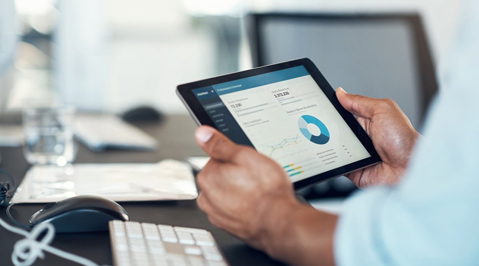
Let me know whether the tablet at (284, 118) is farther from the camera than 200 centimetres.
No
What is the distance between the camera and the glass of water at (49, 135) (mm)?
Depth: 1268 millimetres.
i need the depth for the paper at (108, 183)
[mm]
I'd say 1060 millimetres.
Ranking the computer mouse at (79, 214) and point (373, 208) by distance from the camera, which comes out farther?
My answer is the computer mouse at (79, 214).
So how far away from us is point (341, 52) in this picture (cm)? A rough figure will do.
148 centimetres or so.
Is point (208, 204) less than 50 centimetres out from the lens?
No
